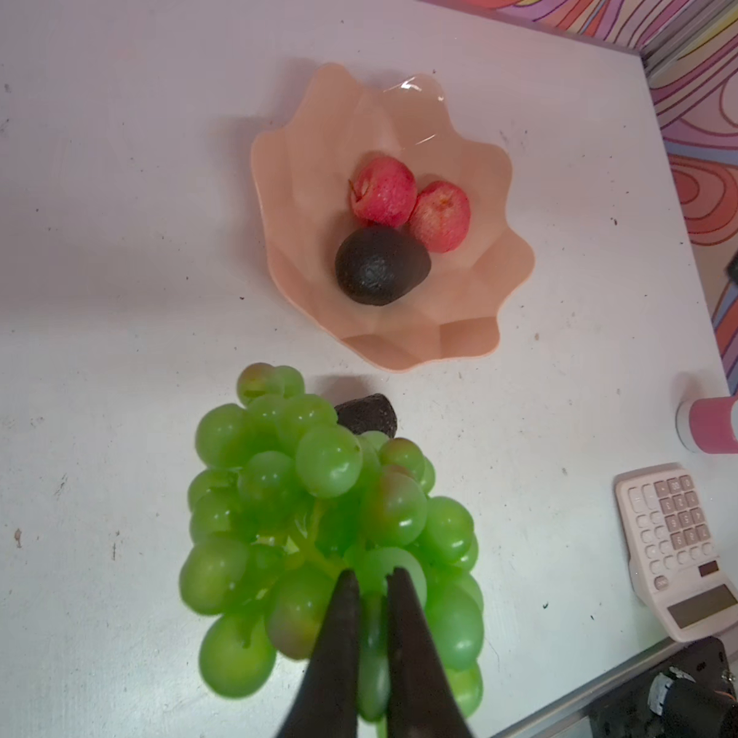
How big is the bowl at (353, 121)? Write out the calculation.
Physical size ≈ 22.9 cm
Edge pixels: (367, 87), (421, 364)
Size in pixels = √((421 − 367)² + (364 − 87)²) = 282 px
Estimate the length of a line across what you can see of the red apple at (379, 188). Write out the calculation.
Physical size ≈ 5.5 cm
Edge pixels: (353, 183), (416, 197)
Size in pixels = √((416 − 353)² + (197 − 183)²) = 65 px
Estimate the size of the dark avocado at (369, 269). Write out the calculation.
Physical size ≈ 7.4 cm
Edge pixels: (343, 290), (413, 237)
Size in pixels = √((413 − 343)² + (290 − 237)²) = 88 px
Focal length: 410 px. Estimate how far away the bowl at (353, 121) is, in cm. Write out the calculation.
Depth = focal length × physical size / size in pixels = 410 × 22.9 / 282 = 33.3 cm
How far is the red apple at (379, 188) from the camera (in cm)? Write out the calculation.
Depth = focal length × physical size / size in pixels = 410 × 5.5 / 65 = 34.7 cm
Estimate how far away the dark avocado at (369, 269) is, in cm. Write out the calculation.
Depth = focal length × physical size / size in pixels = 410 × 7.4 / 88 = 34.5 cm
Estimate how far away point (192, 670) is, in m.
0.287
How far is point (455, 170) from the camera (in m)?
0.401
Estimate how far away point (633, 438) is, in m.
0.476
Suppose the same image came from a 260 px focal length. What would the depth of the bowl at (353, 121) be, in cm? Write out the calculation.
Depth = focal length × physical size / size in pixels = 260 × 22.9 / 282 = 21.1 cm
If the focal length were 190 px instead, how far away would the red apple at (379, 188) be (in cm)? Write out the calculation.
Depth = focal length × physical size / size in pixels = 190 × 5.5 / 65 = 16.1 cm
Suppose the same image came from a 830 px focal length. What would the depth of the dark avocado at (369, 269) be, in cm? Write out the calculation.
Depth = focal length × physical size / size in pixels = 830 × 7.4 / 88 = 69.8 cm
